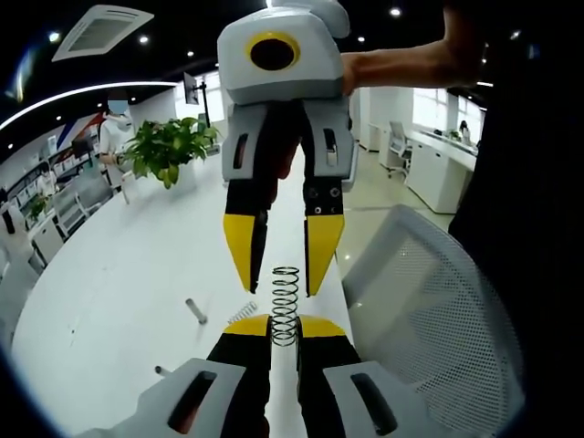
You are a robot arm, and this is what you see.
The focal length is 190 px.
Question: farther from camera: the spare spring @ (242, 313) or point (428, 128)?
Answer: point (428, 128)

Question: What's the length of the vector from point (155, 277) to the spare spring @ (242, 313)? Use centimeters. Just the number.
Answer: 22

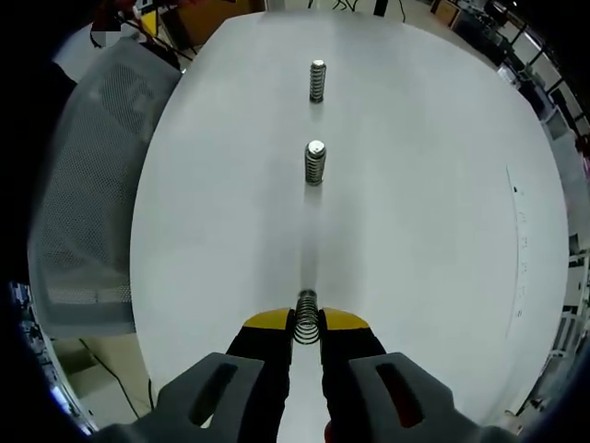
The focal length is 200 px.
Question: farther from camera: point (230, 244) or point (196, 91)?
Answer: point (196, 91)

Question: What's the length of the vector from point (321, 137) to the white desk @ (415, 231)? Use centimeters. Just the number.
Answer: 14

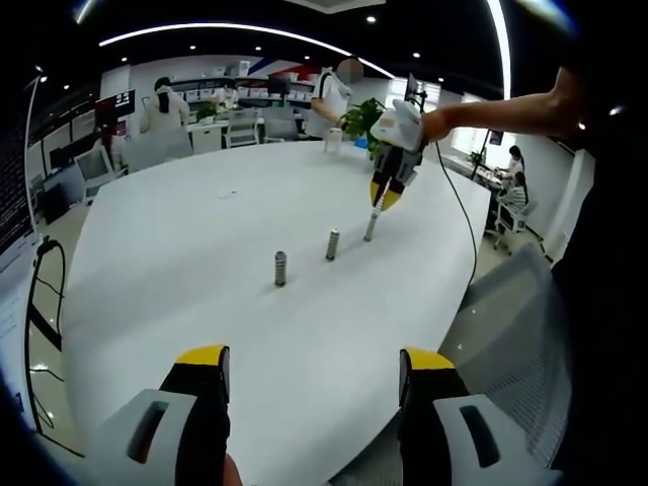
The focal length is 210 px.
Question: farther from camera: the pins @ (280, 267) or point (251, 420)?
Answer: pins @ (280, 267)

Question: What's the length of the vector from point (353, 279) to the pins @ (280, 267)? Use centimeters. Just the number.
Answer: 12

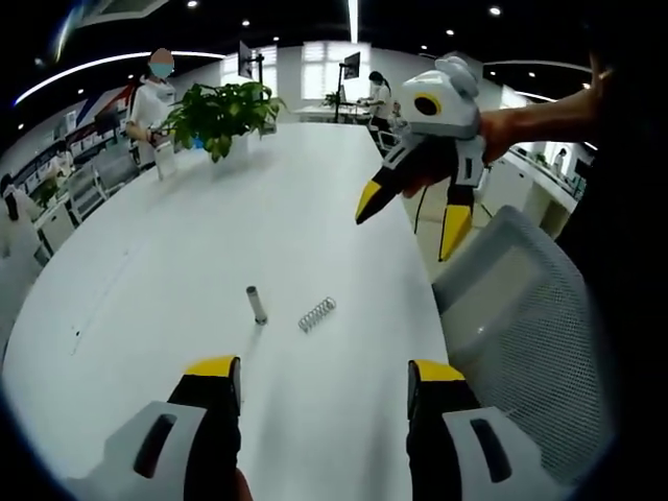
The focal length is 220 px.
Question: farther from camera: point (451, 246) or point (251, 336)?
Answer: point (251, 336)

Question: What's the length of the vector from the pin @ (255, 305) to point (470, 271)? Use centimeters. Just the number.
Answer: 28

